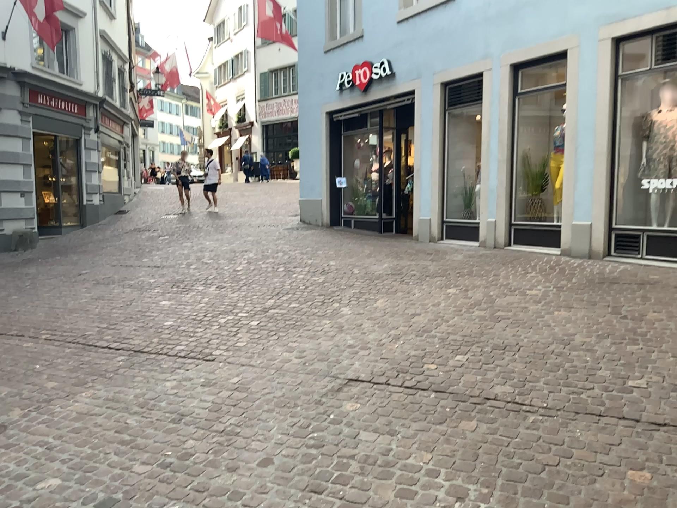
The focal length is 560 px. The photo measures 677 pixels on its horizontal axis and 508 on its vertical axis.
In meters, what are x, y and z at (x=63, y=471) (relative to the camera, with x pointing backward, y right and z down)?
(-2.89, -1.38, 1.11)

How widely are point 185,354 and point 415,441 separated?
2.32 m

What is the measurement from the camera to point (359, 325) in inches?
194

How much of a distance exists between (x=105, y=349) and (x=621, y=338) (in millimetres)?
4144

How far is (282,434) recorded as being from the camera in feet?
10.2

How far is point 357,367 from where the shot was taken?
399 centimetres

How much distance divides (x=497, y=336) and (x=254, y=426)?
2107 millimetres

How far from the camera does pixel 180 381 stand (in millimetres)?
4016

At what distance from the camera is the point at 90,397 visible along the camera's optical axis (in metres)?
3.85

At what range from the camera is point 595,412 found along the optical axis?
10.1 feet

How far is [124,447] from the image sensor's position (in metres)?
3.10

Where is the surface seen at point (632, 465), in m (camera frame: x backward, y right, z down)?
(-2.56, 1.36, 0.96)

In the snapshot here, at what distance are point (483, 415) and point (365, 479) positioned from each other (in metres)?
0.88

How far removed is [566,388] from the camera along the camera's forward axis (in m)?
3.38

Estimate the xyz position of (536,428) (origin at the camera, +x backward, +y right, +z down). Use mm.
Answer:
(-2955, 1070, 914)

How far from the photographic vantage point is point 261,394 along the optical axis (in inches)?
145
